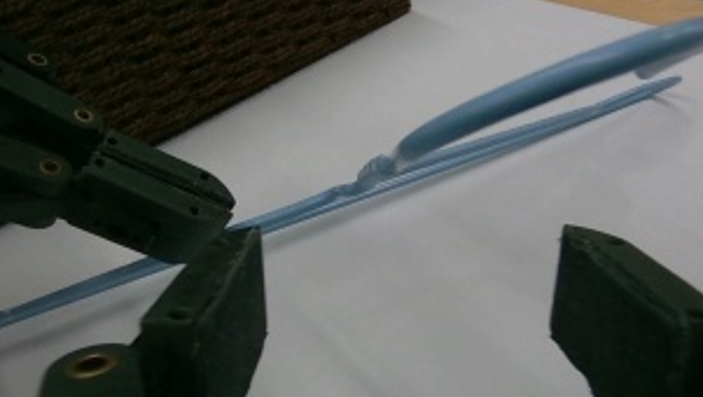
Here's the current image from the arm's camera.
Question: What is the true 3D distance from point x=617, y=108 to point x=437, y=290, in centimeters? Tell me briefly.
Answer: 15.5 centimetres

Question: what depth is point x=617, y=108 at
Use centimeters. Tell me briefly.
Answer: Roughly 27.5 centimetres.

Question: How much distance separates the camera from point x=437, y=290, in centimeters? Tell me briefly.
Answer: Estimated at 20.7 centimetres.

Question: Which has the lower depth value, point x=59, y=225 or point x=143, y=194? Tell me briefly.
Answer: Point x=143, y=194, it seems.

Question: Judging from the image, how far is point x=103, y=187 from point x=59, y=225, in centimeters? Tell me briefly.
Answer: Looks like 18.3 centimetres.

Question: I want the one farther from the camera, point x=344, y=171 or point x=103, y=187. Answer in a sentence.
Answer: Point x=344, y=171 is more distant.

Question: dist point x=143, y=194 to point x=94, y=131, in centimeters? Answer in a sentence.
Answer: It comes to 2.4 centimetres.

